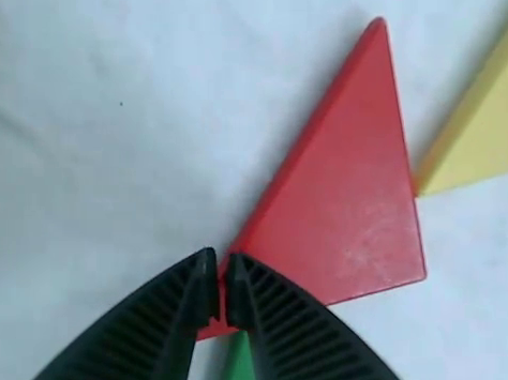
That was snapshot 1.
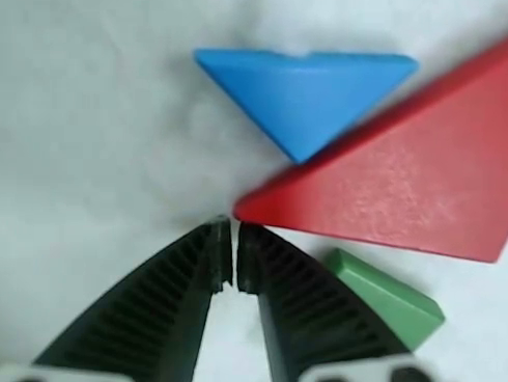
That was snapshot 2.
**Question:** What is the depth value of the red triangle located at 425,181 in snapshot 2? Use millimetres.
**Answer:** The camera is 111 millimeters from the red triangle located at 425,181 in snapshot 2.

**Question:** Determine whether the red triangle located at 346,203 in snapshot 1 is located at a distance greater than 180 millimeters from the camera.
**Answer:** No.

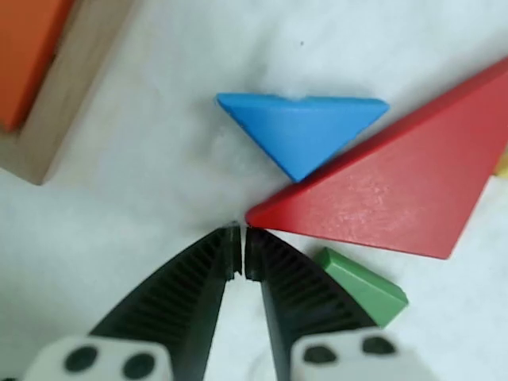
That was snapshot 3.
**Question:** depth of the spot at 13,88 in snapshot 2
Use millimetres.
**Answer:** Depth: 108 millimeters.

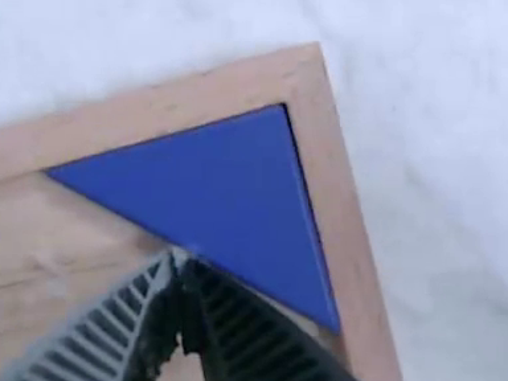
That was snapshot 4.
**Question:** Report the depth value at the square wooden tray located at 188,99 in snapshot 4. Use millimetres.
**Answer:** Somewhere near 122 millimeters.

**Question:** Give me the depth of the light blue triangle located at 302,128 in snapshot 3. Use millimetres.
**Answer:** Somewhere near 100 millimeters.

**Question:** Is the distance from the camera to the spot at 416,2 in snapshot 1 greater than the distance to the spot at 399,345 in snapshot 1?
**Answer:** No.

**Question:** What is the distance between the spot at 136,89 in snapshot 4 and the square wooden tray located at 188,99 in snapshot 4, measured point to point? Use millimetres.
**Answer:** roughly 11 millimeters

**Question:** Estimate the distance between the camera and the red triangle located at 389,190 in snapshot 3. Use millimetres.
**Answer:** Approximately 110 millimeters.

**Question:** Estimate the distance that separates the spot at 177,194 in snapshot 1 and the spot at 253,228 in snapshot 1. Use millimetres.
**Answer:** My estimate is 22 millimeters.

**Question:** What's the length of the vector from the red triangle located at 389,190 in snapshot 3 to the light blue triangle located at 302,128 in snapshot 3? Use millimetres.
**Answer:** Somewhere around 34 millimeters.

